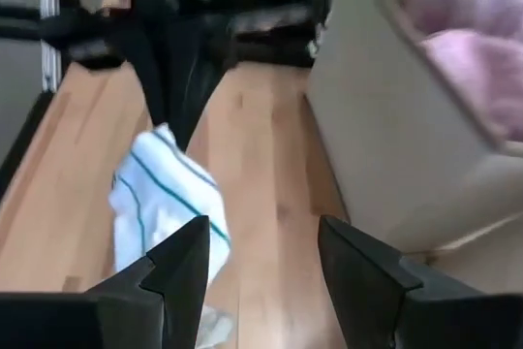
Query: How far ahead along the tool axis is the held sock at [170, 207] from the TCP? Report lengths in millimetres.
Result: 49 mm
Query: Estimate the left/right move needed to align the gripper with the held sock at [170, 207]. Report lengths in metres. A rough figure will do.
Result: left: 0.04 m
